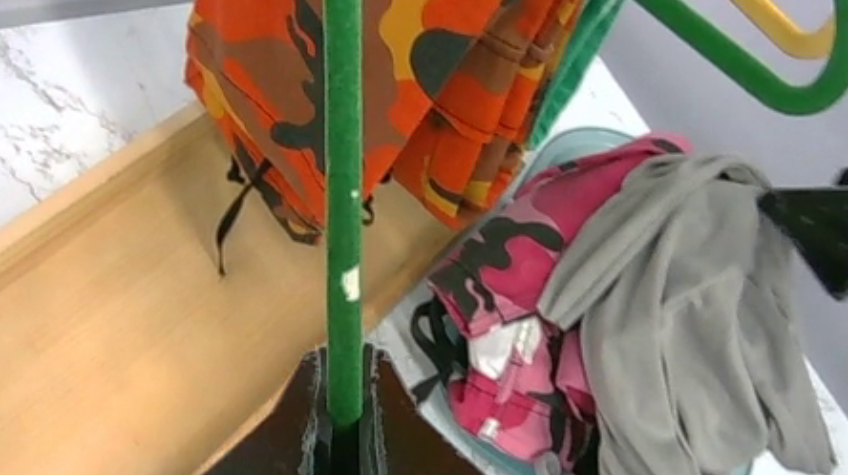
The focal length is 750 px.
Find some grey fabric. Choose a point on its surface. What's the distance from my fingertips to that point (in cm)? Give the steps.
Where the fingertips would meet: at (349, 369), depth: about 14.9 cm
Grey fabric: at (675, 277), depth: about 46.4 cm
Forward = object depth - fingertip depth = 46.4 - 14.9 = 31.5 cm
Right of the fingertips: about 19.9 cm
Down from the fingertips: about -1.7 cm
Straight-line distance = sqrt(forward^2 + right^2 + down^2) = sqrt(31.5^2 + 19.9^2 + (-1.7)^2) = 37.3 cm
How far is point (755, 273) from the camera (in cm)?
46.2
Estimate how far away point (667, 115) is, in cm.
88.2
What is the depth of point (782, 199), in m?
0.450
